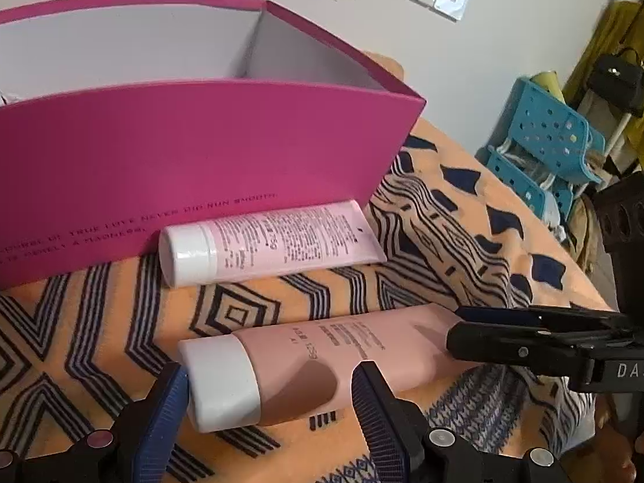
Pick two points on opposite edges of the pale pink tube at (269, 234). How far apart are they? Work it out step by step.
True size ≈ 3.7 cm
Edge pixels: (266, 212), (275, 276)
Size in the image = sqrt((275 - 266)^2 + (276 - 212)^2) = 65 px
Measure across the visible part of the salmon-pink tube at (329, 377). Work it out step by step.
True size ≈ 3.9 cm
Edge pixels: (319, 320), (335, 410)
Size in the image = sqrt((335 - 319)^2 + (410 - 320)^2) = 91 px
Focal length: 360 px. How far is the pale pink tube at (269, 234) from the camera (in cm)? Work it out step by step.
Depth = focal length * true size / size in the image = 360 * 3.7 / 65 = 20.5 cm
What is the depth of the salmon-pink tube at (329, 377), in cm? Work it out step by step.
Depth = focal length * true size / size in the image = 360 * 3.9 / 91 = 15.4 cm
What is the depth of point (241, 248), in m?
0.183
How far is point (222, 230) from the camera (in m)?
0.181
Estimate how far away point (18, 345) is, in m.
0.143
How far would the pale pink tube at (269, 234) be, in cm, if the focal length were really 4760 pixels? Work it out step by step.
Depth = focal length * true size / size in the image = 4760 * 3.7 / 65 = 271.0 cm
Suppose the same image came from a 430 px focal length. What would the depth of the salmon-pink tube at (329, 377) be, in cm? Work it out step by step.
Depth = focal length * true size / size in the image = 430 * 3.9 / 91 = 18.4 cm
